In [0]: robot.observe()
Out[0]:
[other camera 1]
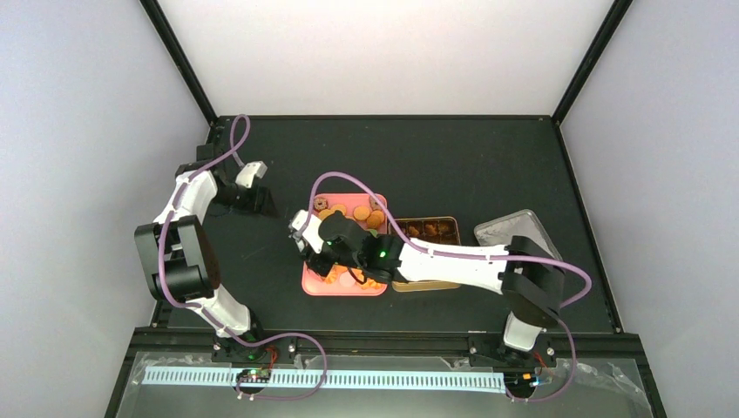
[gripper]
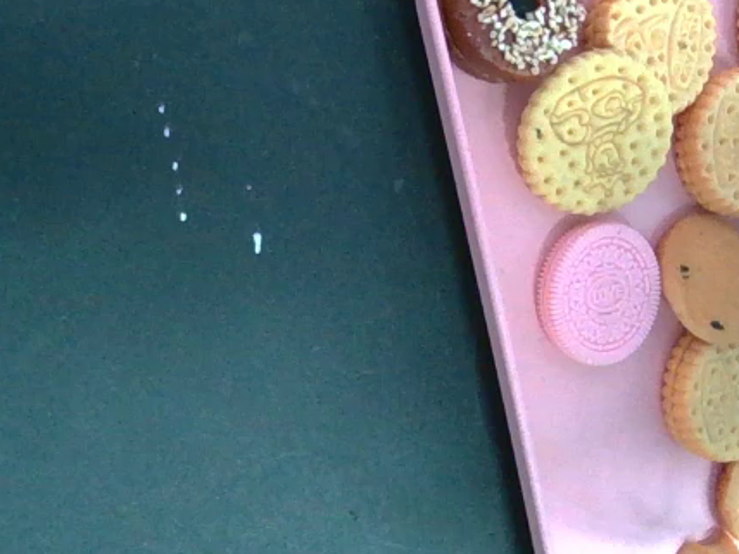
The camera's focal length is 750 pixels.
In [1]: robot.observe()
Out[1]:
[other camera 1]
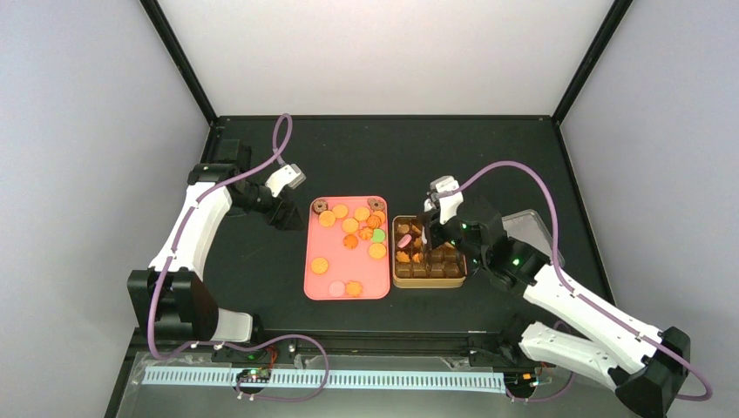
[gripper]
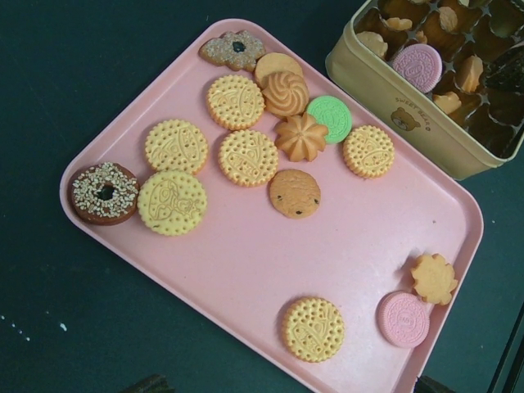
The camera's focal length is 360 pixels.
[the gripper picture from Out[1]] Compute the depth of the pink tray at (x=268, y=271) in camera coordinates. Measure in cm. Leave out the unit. 27.8
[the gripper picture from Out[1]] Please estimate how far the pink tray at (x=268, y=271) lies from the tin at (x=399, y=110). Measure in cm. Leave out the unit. 17.9
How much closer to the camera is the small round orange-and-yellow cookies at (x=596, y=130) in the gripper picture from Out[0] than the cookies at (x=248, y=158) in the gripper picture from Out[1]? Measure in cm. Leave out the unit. 6.8
